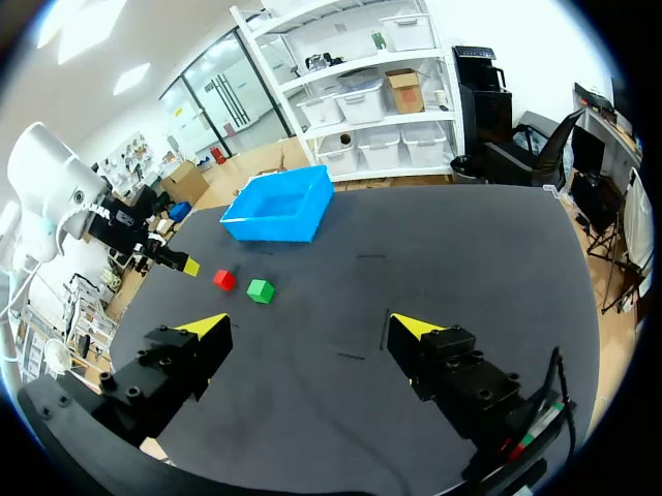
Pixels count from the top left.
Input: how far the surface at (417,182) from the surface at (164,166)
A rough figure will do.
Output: 4145 millimetres
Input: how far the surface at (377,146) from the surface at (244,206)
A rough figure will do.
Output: 1154 millimetres
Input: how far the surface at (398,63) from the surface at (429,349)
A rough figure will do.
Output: 1754 millimetres
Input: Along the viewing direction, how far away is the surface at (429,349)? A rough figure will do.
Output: 67 millimetres
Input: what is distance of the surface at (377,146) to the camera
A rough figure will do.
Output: 1355 millimetres
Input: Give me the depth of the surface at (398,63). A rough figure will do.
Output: 1098 millimetres
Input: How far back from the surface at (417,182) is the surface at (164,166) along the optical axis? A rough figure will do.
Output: 1765 millimetres
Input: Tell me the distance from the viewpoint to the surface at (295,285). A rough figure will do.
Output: 361 millimetres
